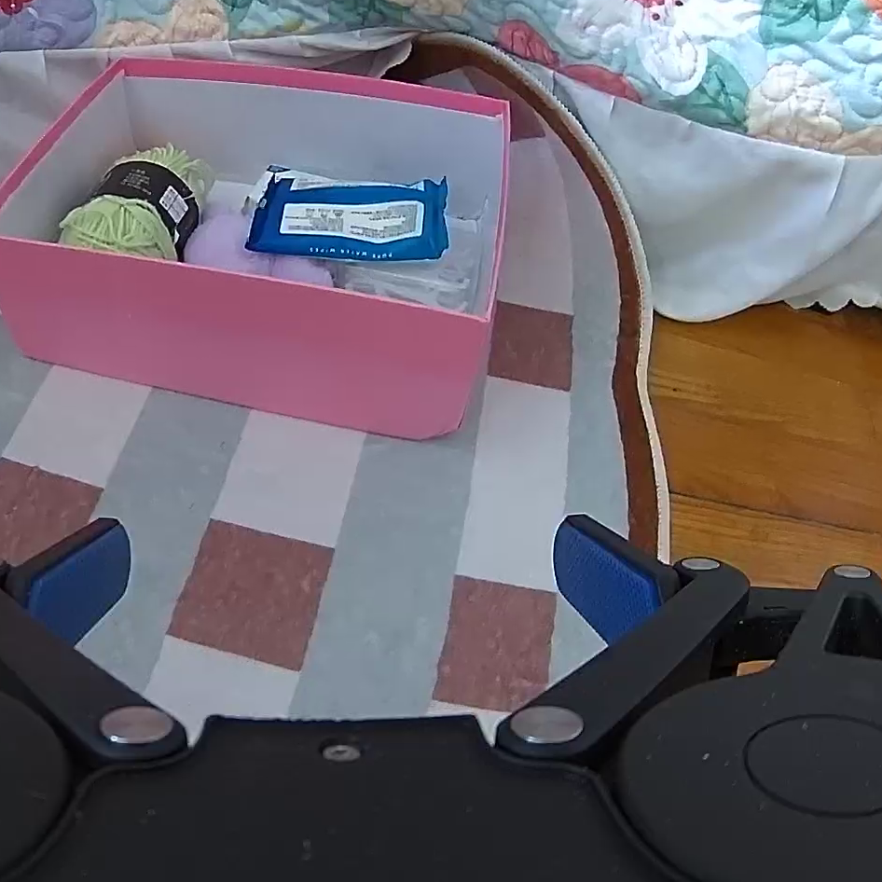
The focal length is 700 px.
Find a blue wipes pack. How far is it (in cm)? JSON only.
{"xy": [353, 216], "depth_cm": 43.3}
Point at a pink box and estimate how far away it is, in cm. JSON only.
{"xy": [253, 356], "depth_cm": 36.3}
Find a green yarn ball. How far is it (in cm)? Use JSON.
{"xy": [120, 220], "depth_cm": 39.6}
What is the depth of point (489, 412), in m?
0.411
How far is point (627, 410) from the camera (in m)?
0.416
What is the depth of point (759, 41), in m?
0.329
